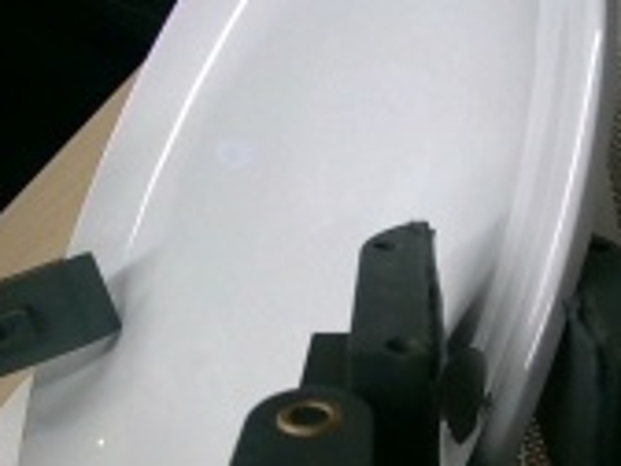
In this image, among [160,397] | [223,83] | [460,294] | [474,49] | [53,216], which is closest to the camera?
[460,294]

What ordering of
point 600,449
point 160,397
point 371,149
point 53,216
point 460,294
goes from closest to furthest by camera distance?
point 600,449, point 460,294, point 371,149, point 160,397, point 53,216

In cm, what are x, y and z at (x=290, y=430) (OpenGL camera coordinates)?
(-0.2, -1.7, -7.0)

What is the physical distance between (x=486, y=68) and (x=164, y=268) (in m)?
0.123

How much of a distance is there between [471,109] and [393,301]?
0.065 metres

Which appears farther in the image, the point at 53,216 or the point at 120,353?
the point at 53,216

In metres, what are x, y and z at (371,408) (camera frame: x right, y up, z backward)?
(0.006, -0.017, -0.076)

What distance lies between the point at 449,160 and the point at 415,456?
0.256 feet

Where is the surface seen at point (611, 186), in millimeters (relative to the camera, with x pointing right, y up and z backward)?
(81, 12, -207)

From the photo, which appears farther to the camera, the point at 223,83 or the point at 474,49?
the point at 223,83

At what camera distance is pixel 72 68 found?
83.26 inches

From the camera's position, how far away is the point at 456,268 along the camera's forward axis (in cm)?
12.3

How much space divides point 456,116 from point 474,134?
0.011 metres

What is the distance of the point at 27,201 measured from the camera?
28.07 inches

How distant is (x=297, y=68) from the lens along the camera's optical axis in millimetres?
209

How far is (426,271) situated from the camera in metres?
0.092

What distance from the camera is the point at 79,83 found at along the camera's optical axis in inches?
83.73

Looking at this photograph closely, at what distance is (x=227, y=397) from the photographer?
186 millimetres

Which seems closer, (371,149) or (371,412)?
(371,412)

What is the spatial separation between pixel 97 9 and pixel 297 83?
209.3 centimetres

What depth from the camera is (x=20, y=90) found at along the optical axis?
204.2 cm

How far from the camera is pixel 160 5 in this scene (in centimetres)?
225.4
